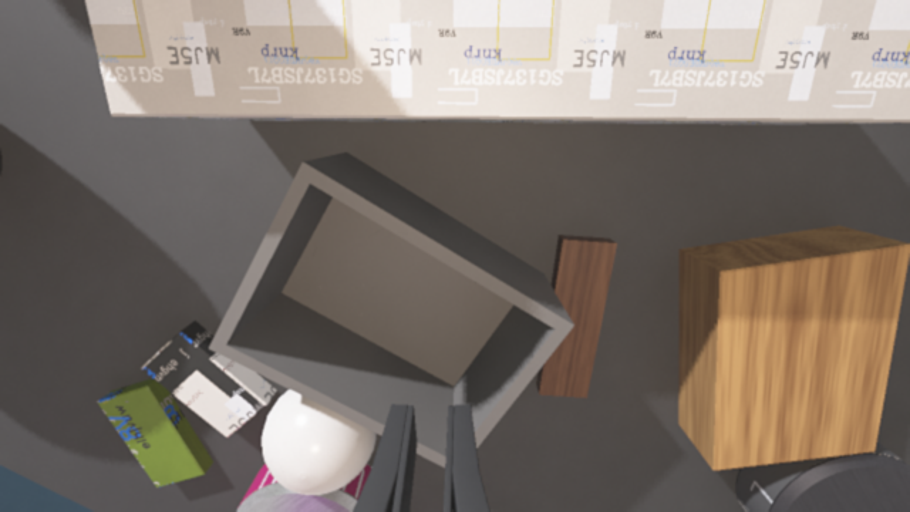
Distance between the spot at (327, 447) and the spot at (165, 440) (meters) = 0.121
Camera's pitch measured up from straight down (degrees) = 17
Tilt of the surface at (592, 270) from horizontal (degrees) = 0
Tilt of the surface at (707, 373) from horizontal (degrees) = 90
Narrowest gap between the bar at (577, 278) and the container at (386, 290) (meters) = 0.005
